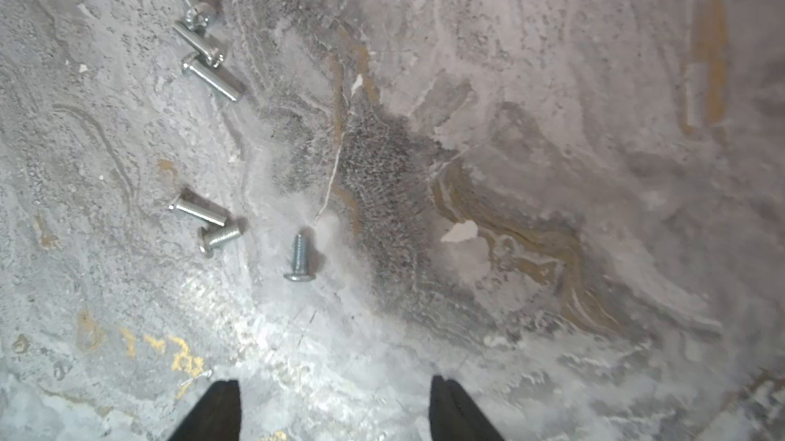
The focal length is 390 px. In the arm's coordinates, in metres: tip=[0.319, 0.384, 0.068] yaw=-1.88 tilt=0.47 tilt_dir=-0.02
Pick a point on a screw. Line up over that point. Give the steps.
Screw: at (300, 264)
Where the gripper would land: (360, 321)
Offset right in the picture ~ -0.021 m
Offset up in the picture ~ 0.021 m
Picture right, in the arm's axes = (cos(yaw), sin(yaw)) = (cos(-1.88), sin(-1.88)) = (-0.304, -0.953)
Picture up, in the arm's axes = (-sin(yaw), cos(yaw)) = (0.953, -0.304)
Move = offset right * picture right + offset up * picture up = -0.021 * (-0.304, -0.953) + 0.021 * (0.953, -0.304) = (0.026, 0.014) m
Target = tip + move = (0.319, 0.384) + (0.026, 0.014) = (0.345, 0.398) m
Length of the move = sqrt(0.026**2 + 0.014**2) = 0.030 m
Lined up to begin with (within 0.02 m)? 0.030 >= 0.02, so no
